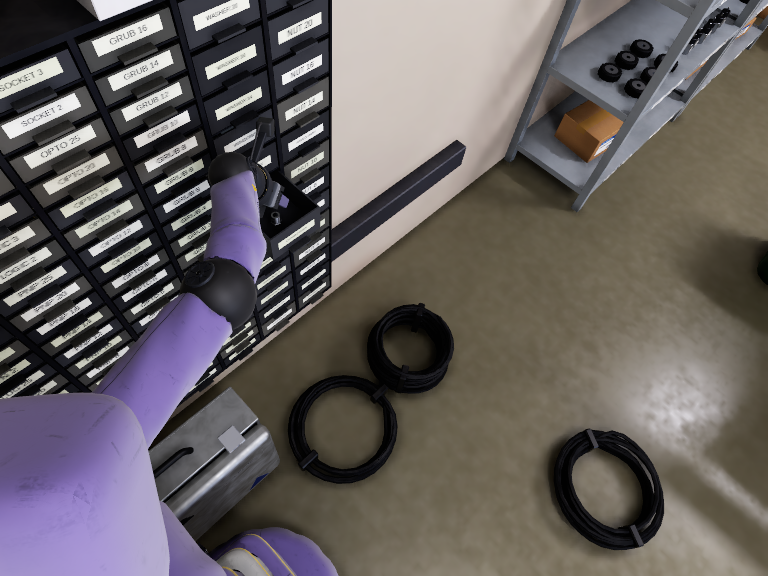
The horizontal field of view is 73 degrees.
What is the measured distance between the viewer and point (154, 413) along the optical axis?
510 millimetres

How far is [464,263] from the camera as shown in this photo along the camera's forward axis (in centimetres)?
212.5

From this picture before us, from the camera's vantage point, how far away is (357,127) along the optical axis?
54.15 inches

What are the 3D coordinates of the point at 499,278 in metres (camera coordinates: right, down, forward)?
(0.464, -0.038, 2.103)

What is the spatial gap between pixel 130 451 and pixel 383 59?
1180mm

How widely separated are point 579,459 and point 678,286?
90.1cm

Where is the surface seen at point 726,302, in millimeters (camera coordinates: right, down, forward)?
(1402, 59, 2141)

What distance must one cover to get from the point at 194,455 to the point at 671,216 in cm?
218.2

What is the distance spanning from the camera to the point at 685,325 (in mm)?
2068

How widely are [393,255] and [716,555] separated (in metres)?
1.478

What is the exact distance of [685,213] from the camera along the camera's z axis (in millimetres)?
2370

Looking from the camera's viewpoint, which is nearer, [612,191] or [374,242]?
[374,242]

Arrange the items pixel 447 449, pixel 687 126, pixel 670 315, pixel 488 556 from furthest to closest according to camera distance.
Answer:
pixel 687 126
pixel 670 315
pixel 447 449
pixel 488 556

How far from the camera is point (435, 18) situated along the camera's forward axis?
4.287 ft

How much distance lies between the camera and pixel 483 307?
6.654 feet

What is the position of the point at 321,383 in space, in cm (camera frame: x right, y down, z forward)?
(-21.2, 32.3, 177.0)

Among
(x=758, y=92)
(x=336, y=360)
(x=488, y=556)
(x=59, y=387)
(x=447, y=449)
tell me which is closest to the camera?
(x=59, y=387)

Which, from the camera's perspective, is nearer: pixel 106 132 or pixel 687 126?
pixel 106 132

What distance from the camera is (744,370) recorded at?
1.989 meters

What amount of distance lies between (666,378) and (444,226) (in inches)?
40.50

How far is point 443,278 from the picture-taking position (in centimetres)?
207.9

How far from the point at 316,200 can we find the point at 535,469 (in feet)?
3.868

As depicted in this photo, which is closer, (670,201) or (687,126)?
(670,201)
